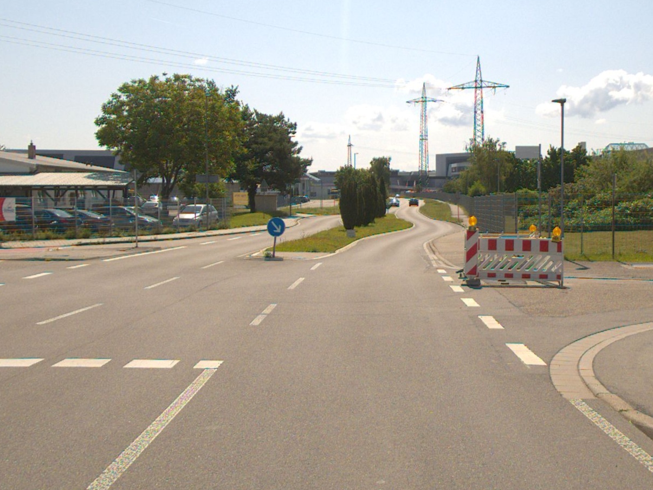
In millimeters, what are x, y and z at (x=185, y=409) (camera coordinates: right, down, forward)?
(-1128, 1257, 7145)

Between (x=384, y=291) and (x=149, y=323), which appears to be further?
(x=384, y=291)

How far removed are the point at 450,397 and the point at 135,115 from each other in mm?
61139

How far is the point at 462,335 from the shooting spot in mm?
11479

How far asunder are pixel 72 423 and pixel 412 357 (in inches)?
168

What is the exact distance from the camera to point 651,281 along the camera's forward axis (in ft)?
68.7

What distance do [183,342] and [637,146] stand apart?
47.5 m

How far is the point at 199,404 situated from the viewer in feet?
24.0

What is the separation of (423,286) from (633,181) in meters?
29.9

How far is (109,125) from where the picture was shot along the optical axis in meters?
67.1

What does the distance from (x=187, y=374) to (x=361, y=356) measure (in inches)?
83.6

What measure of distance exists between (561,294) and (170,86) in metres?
54.0

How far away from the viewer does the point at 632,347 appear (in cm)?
1037

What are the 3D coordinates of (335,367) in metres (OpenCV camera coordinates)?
(0.10, 1.20, 9.08)

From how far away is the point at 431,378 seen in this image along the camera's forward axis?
8.57m

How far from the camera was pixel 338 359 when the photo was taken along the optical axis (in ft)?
31.4

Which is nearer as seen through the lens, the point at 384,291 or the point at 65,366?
the point at 65,366

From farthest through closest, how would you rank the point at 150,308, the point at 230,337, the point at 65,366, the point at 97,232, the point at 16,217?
the point at 97,232 > the point at 16,217 > the point at 150,308 > the point at 230,337 > the point at 65,366

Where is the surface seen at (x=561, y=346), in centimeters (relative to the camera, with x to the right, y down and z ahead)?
(287, 118, 1060)

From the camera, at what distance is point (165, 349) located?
33.3 feet

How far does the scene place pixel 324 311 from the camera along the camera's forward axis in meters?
14.2

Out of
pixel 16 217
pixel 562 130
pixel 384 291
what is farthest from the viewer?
pixel 16 217
